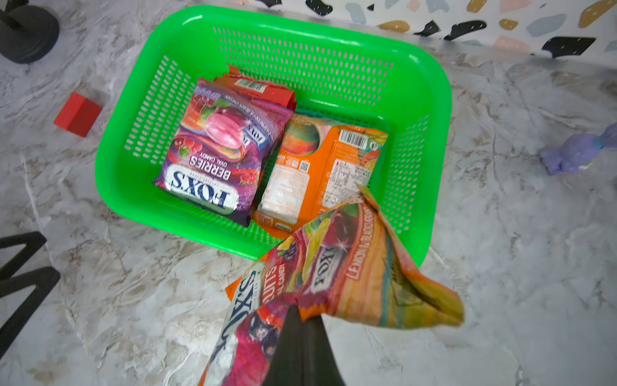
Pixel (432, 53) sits 35.6 centimeters from the camera.
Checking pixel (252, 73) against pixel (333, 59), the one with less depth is pixel (333, 59).
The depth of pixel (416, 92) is 26.4 centimeters.
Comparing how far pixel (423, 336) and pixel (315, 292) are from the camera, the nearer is pixel (315, 292).
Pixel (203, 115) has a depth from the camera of 26.7 centimeters.
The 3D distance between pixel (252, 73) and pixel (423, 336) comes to 42.2 centimeters.
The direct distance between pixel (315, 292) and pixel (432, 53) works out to 42.4 centimeters.
